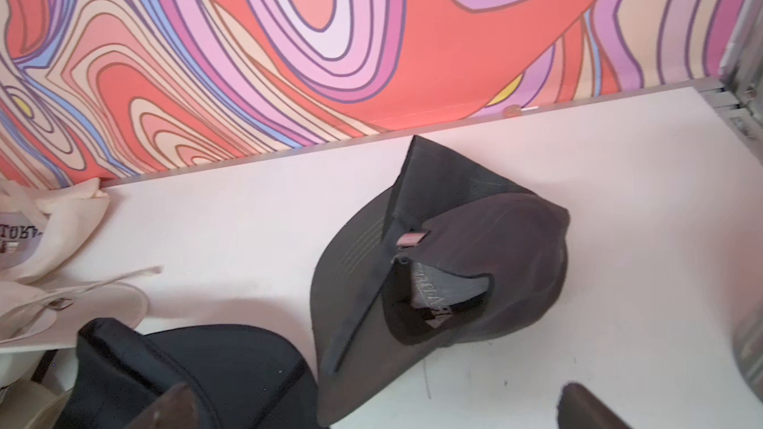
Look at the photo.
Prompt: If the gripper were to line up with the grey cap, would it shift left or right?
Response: Right

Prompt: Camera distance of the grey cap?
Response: About 8.8 inches

